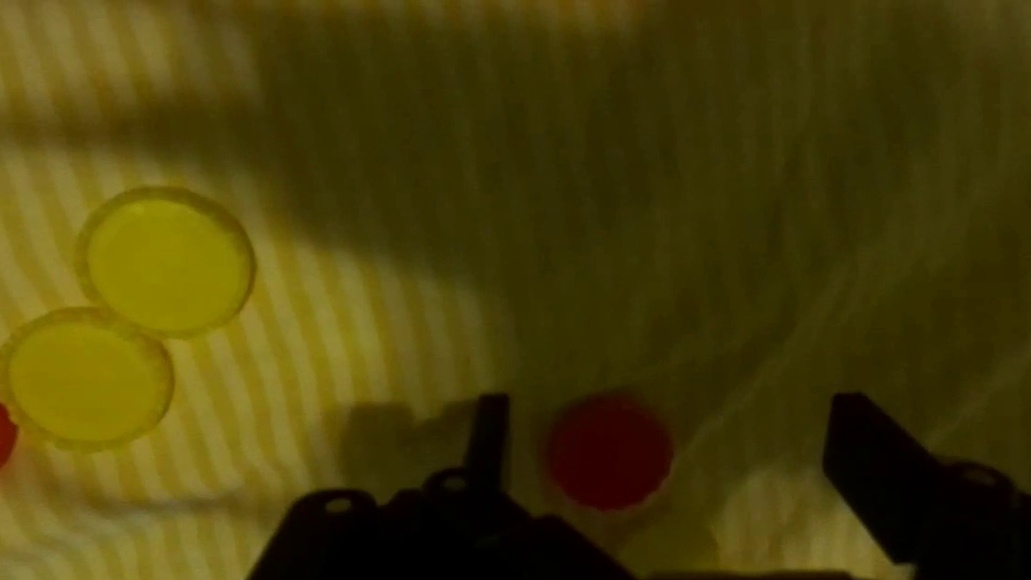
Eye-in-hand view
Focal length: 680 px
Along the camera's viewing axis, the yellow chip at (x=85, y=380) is 14.5 cm out.
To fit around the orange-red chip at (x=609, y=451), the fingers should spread 3.4 cm.
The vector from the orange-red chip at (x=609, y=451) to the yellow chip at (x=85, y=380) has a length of 11.9 cm.
